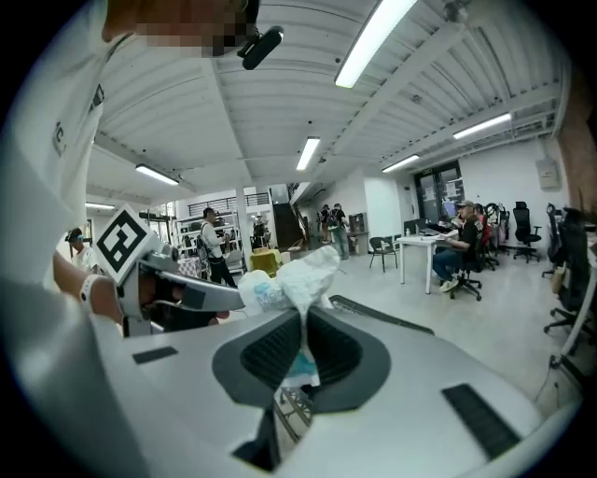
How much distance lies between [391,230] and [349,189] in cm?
196.1

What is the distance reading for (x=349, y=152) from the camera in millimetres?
3275

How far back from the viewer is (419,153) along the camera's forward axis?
9.579 feet

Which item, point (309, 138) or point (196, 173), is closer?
point (309, 138)

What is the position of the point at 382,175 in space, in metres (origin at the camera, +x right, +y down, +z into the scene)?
(2.595, -2.081, 4.052)

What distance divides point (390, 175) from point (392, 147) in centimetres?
124.8

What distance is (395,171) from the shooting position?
13.396 ft

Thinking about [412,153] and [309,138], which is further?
[412,153]

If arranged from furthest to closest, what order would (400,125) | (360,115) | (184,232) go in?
(184,232), (400,125), (360,115)

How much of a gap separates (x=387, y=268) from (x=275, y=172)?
3994 millimetres

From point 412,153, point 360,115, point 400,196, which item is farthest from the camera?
point 400,196

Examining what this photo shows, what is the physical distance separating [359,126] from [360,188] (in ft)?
7.756

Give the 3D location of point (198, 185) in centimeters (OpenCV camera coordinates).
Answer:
(-326.0, -163.9, 360.6)

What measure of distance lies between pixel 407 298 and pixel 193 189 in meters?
5.799

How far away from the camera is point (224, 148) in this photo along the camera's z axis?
2291mm

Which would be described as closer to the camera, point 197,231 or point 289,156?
point 289,156

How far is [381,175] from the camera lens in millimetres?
4048

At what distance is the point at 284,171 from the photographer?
404.4cm

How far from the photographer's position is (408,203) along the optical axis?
13.667ft

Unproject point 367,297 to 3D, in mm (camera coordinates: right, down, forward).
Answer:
(954, 878, 1904)

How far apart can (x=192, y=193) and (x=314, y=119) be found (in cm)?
431.3

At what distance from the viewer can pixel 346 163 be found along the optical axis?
3.876 meters

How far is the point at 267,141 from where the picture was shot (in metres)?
2.410
